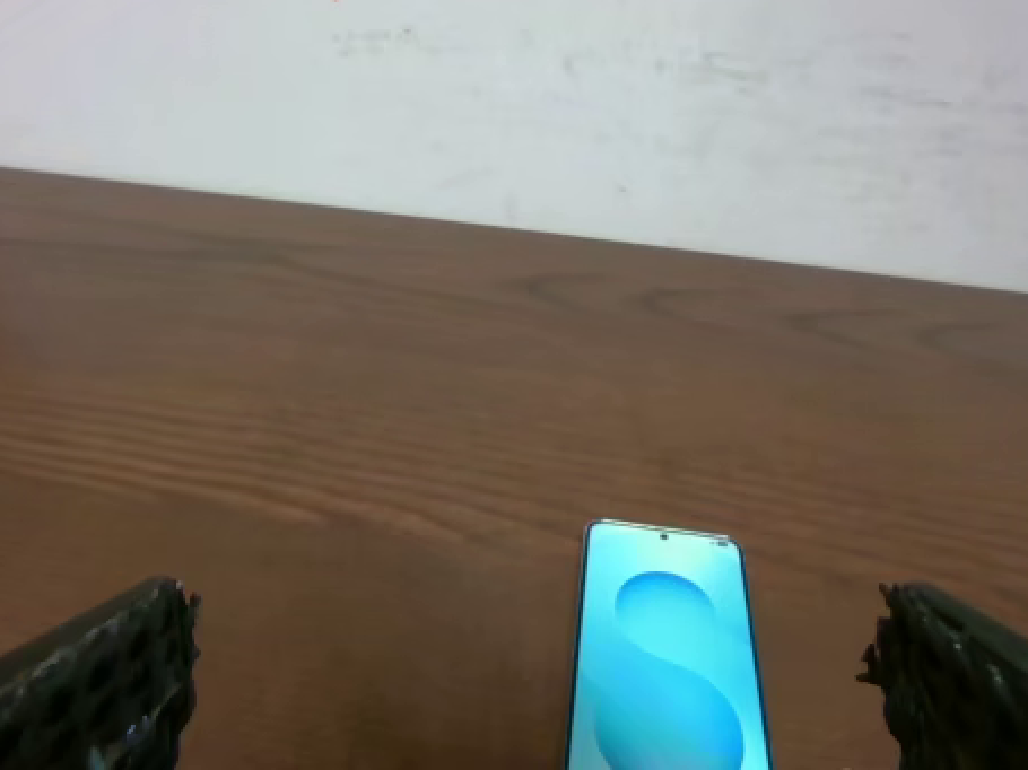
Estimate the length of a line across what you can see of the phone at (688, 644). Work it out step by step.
Actual size ~ 6.8 cm
Edge pixels: (577, 644), (753, 644)
Apparent size = 753 - 577 = 176 px
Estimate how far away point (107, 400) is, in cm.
38.2
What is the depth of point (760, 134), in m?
0.567
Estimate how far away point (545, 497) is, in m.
0.353
